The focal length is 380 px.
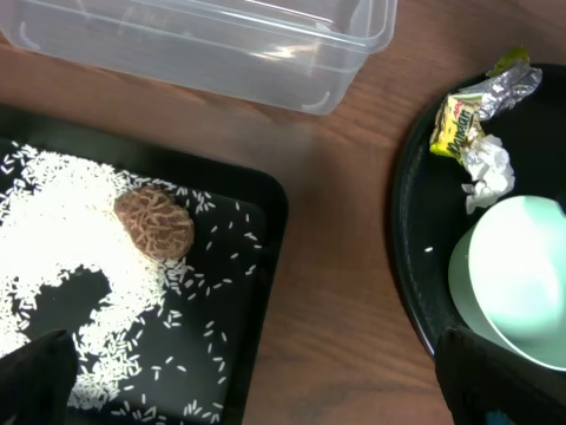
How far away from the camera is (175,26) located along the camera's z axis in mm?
255

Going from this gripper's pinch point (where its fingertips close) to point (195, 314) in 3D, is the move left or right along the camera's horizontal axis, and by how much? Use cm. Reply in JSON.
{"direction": "left", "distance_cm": 5.5}

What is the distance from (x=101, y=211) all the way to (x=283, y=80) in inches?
6.74

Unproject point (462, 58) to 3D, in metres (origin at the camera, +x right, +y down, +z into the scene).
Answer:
(0.180, -0.155, 0.395)

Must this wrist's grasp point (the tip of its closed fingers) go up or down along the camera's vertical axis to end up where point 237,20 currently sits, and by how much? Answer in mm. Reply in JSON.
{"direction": "up", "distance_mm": 156}

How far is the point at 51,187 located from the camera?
278 millimetres

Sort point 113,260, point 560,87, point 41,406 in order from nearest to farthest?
1. point 41,406
2. point 113,260
3. point 560,87

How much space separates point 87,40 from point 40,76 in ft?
0.20

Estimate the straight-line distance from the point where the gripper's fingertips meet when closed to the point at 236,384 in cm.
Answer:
18.2

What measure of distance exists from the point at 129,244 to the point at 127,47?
152 millimetres

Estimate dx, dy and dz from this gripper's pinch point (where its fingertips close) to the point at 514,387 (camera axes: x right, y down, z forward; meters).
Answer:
(0.049, -0.002, -0.024)

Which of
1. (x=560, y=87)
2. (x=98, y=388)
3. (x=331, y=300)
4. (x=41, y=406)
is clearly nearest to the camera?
(x=41, y=406)

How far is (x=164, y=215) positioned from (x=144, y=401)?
0.407ft

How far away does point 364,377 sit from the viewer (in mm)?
277

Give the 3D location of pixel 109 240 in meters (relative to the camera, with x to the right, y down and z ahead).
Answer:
(-0.128, 0.020, 0.273)

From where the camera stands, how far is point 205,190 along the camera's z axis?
0.30 meters

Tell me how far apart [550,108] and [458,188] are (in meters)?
0.15

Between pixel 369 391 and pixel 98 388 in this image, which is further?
pixel 369 391

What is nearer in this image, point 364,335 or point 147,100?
point 364,335

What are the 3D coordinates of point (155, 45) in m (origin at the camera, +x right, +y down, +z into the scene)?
(-0.096, -0.125, 0.279)

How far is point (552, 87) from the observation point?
38.6 cm

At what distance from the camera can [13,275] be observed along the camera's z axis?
9.99 inches

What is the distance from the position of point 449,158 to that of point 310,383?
0.22 meters

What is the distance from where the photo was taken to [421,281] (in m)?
0.30

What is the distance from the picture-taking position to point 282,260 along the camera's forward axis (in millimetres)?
294

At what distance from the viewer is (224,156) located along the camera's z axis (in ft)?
1.03

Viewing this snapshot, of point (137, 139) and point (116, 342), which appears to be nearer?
point (116, 342)
